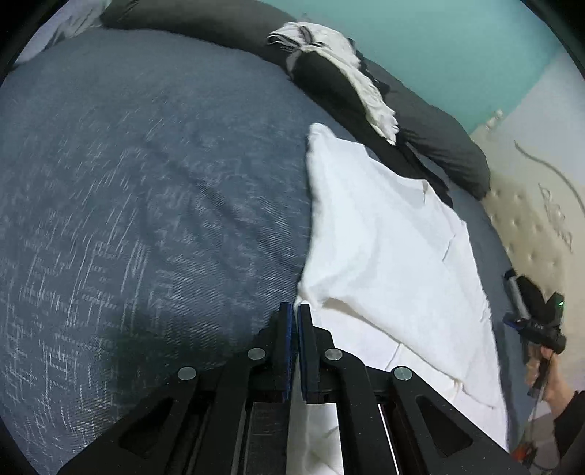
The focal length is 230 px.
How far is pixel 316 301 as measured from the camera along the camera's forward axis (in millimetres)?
136

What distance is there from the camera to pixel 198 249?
0.12 meters

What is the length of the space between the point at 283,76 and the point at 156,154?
16.80 inches

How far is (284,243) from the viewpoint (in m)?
0.15

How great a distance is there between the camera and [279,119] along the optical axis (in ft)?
0.86

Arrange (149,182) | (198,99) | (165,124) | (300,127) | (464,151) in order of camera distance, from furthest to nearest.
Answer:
(464,151)
(300,127)
(198,99)
(165,124)
(149,182)

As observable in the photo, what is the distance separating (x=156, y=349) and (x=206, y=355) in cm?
2.5

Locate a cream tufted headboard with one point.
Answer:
(530, 205)

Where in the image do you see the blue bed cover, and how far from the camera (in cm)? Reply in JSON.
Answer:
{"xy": [146, 182], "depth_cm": 12.1}

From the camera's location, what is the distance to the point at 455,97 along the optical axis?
0.72 m

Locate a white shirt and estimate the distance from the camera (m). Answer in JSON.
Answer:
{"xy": [384, 237], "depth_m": 0.211}

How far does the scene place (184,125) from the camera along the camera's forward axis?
0.17 meters

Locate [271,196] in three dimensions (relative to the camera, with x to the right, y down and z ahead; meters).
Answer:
(-0.018, -0.041, 0.172)

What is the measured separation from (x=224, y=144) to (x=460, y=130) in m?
1.08

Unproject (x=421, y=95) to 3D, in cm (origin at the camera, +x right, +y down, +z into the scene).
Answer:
(60.8, -73.3, 75.5)

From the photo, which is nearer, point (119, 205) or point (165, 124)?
point (119, 205)

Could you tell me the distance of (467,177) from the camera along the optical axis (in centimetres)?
75.8

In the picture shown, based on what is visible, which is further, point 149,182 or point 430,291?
point 430,291

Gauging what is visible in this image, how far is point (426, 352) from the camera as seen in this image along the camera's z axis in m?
0.16

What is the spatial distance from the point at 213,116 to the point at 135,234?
0.534 ft
